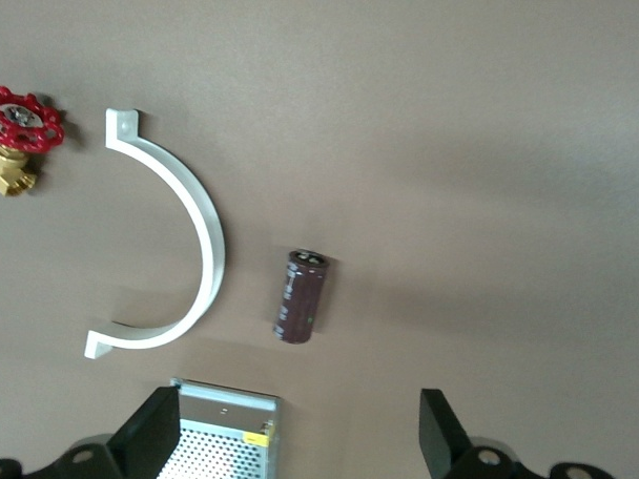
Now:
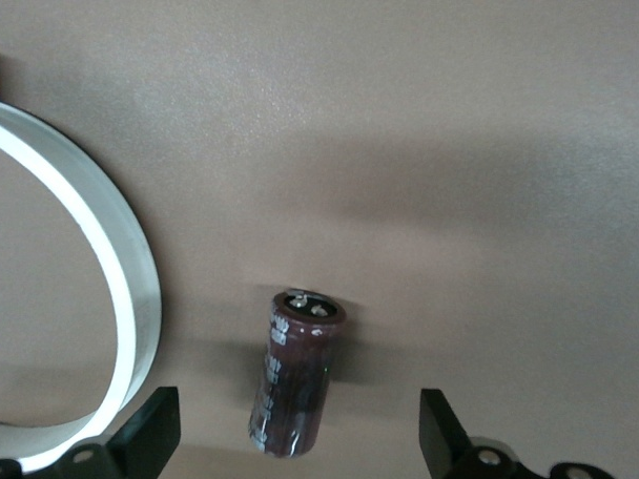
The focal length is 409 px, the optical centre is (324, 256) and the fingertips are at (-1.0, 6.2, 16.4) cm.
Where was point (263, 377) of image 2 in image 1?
[281, 296]
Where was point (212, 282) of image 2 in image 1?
[255, 242]
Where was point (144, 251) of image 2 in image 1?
[217, 224]
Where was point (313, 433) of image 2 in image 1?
[309, 331]
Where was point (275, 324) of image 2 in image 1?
[289, 266]
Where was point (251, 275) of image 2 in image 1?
[277, 240]
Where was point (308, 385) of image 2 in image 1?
[307, 302]
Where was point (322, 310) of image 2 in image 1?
[316, 260]
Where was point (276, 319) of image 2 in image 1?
[290, 264]
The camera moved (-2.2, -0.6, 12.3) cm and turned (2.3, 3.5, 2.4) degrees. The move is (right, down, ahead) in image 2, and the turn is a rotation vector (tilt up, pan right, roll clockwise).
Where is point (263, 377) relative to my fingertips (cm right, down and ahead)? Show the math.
Same point in image 1: (281, 296)
Lens distortion: small
Without the rotation = (281, 296) rotated by (-2.3, -3.5, -2.4) degrees = (257, 315)
Disparity in y = 315 − 377 = -62 px
Pixels from centre = 315 − 256 = 59 px
Depth = (focal length × move down − pixels from centre × move ahead) / disparity = (409 × (-0.6) − 59 × 12.3) / (-62) = (-245.4 − 725.7) / (-62) = -971.1 / (-62) = 15.7 cm
Right of the camera = (x − centre x) × depth / focal length = (263 − 324) × 15.7 / 409 = -2.3 cm
Down from the camera = (y − centre y) × depth / focal length = (377 − 256) × 15.7 / 409 = 4.6 cm
Offset = (right, down, depth) − fingertips = (-2.3, 4.6, 15.7) − (-1.0, 6.2, 16.4) = (-1.3, -1.6, -0.7) cm
Is that point where the fingertips would close? maybe
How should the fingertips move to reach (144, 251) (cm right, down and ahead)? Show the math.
Same point in image 1: (217, 224)
Lens distortion: small
Without the rotation = (217, 224) rotated by (-2.3, -3.5, -2.4) degrees = (189, 245)
Disparity in x = 189 − 144 = 45 px
Pixels from centre = 189 − 324 = -135 px
Depth = (focal length × move right − pixels from centre × move ahead) / disparity = (409 × (-2.2) − (-135) × 12.3) / 45 = (-899.8 − (-1660.5)) / 45 = 760.7 / 45 = 16.9 cm
Right of the camera = (x − centre x) × depth / focal length = (144 − 324) × 16.9 / 409 = -7.4 cm
Down from the camera = (y − centre y) × depth / focal length = (251 − 256) × 16.9 / 409 = -0.2 cm
Offset = (right, down, depth) − fingertips = (-7.4, -0.2, 16.9) − (-1.0, 6.2, 16.4) = (-6.4, -6.4, 0.5) cm
Is that point where the fingertips would close? no
